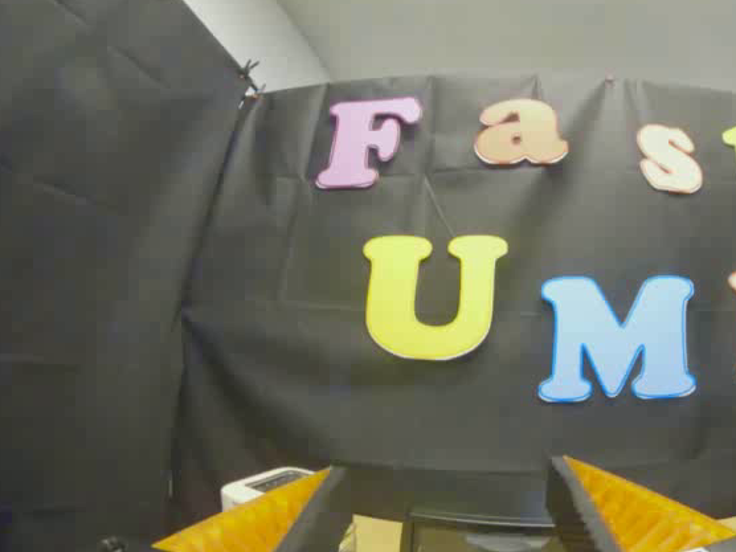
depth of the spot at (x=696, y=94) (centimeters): 97
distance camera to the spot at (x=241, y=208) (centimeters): 122
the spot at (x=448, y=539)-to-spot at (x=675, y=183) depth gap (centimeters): 39
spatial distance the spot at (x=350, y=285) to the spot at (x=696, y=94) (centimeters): 134
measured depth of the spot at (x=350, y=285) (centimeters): 106
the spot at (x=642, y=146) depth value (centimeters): 97
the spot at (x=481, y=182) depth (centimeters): 108
